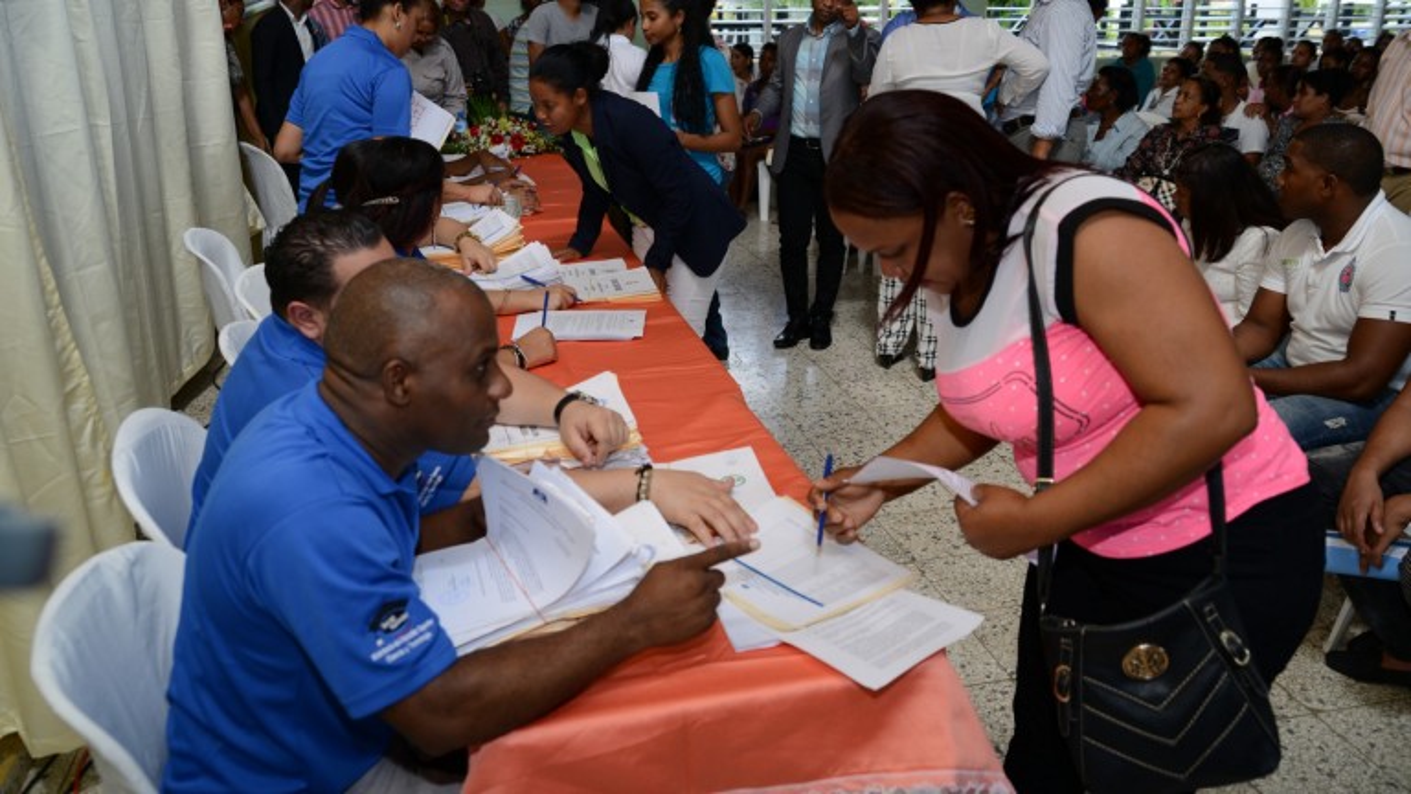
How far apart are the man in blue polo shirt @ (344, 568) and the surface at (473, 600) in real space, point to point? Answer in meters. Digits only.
0.29
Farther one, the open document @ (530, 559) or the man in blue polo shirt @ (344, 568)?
open document
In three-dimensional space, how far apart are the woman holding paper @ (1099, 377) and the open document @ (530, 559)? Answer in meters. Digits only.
0.85
